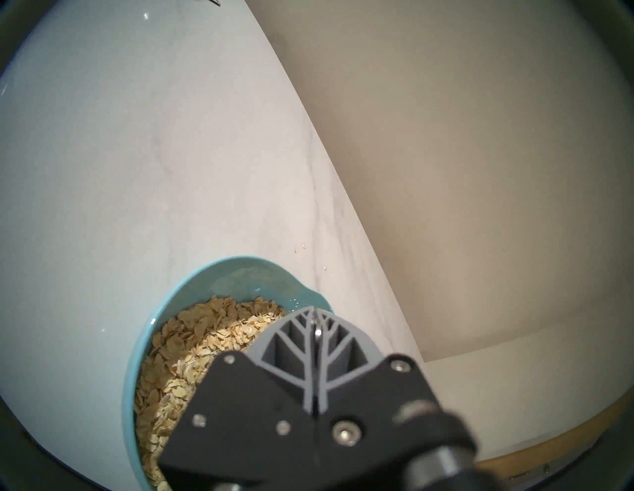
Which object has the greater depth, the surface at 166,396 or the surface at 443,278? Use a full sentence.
Checking the surface at 166,396 against the surface at 443,278, the farther from the camera turns out to be the surface at 443,278.
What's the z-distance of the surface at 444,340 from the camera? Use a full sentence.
From where the picture was taken, the surface at 444,340 is about 48 in away.
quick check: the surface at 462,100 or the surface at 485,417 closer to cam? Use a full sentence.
Out of the surface at 462,100 and the surface at 485,417, closest to the camera is the surface at 462,100.
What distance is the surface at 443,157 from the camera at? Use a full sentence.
By my estimate, the surface at 443,157 is 33 in from the camera.
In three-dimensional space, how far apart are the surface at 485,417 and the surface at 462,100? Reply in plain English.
Straight-line distance, the surface at 485,417 to the surface at 462,100: 51 in.
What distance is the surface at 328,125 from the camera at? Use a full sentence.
The surface at 328,125 is at a depth of 34 in.
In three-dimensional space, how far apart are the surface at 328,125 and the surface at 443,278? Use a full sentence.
Between the surface at 328,125 and the surface at 443,278, the distance is 32 in.
